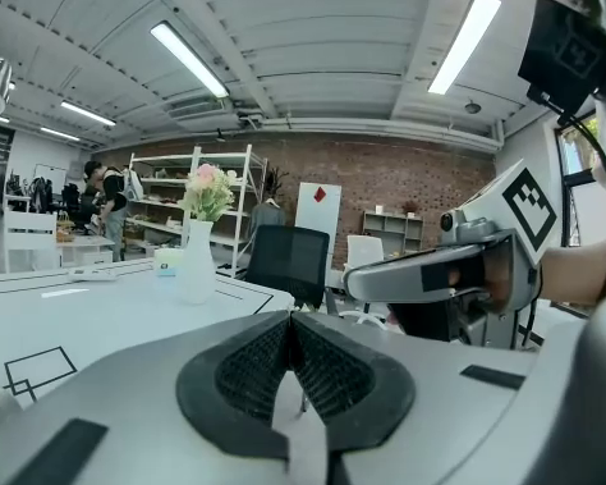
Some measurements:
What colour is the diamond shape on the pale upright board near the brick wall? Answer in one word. Red
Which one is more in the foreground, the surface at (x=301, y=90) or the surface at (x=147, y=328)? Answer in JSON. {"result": "surface at (x=147, y=328)"}
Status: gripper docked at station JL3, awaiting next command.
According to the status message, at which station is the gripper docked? Station JL3
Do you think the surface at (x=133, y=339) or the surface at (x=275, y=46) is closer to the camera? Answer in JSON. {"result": "surface at (x=133, y=339)"}
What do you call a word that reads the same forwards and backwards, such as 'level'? A palindrome
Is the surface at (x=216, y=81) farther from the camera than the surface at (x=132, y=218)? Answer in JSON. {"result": false}
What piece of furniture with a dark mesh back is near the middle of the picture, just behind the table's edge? It is an office chair.
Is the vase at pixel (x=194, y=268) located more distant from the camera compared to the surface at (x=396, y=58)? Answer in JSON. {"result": false}
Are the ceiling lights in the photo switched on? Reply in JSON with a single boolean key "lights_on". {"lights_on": true}
